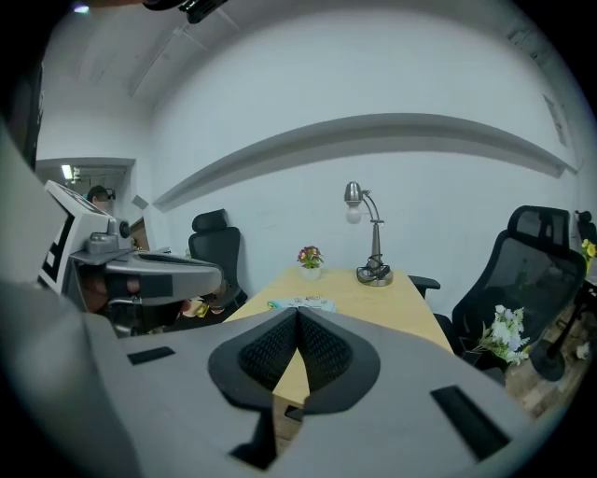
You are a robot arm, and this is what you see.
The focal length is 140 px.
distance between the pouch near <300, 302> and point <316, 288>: 203 mm
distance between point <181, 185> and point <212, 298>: 1110 mm
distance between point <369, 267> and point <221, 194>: 1202 mm
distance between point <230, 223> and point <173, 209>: 1046 mm
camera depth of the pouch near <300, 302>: 357 mm
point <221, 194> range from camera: 1090 mm
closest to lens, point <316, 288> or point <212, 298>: point <316, 288>
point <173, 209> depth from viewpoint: 1390 mm
